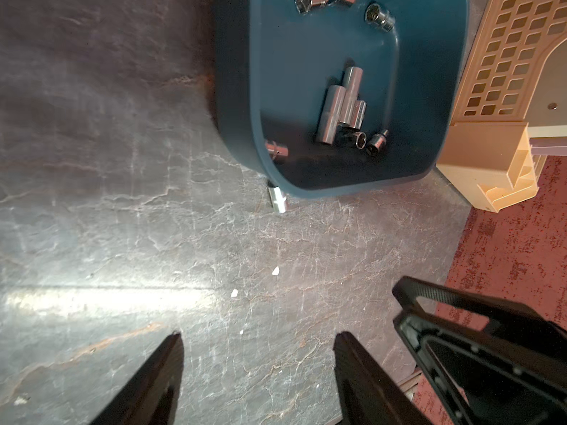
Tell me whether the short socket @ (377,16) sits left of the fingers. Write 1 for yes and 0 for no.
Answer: 0
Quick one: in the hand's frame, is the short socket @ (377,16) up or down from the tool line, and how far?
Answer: Up: 13.5 cm.
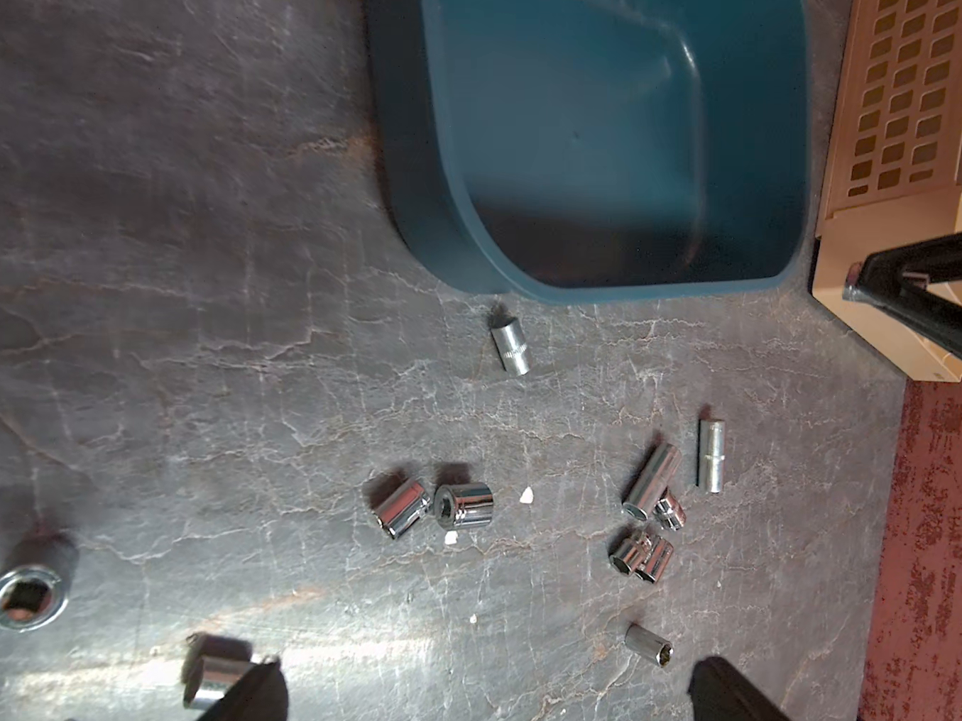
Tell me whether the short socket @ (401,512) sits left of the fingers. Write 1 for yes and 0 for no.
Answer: 1
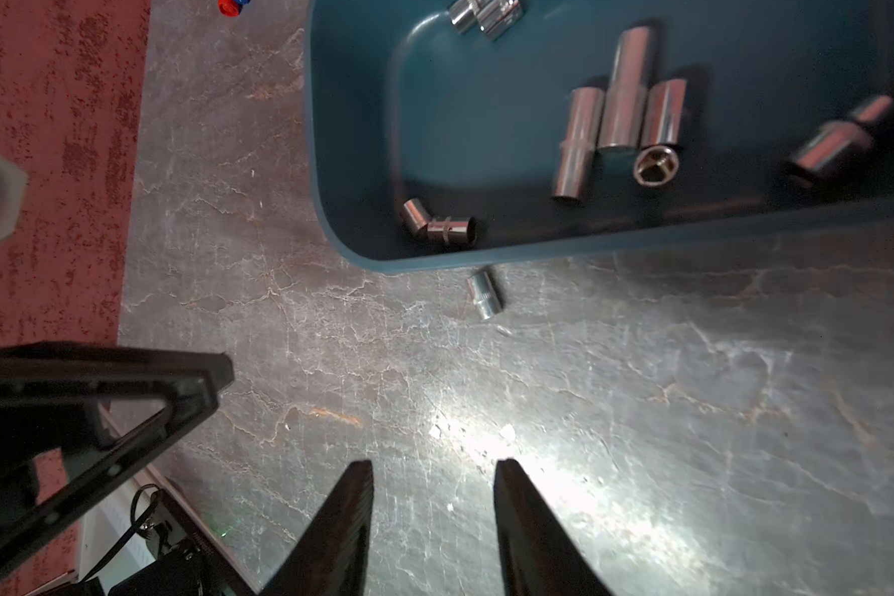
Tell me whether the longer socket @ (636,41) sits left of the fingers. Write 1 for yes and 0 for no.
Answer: 0
